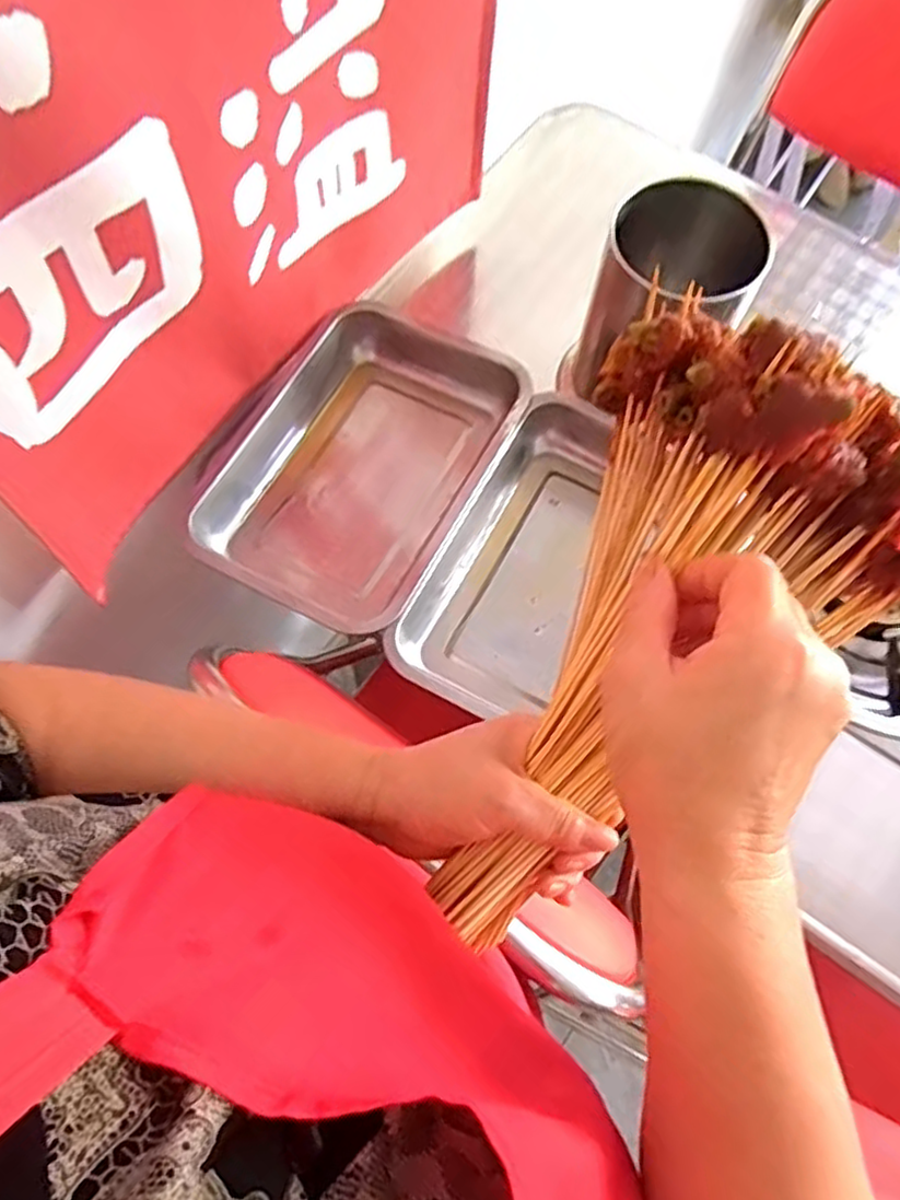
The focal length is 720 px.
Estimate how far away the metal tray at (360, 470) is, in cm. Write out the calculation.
Opposite edges: (440, 331), (274, 601)
Physical size ≈ 30.5 cm
Size in pixels = √((440 - 274)² + (601 - 331)²) = 317 px
Distance from the camera = focal length × physical size / size in pixels = 720 × 30.5 / 317 = 69.3 cm
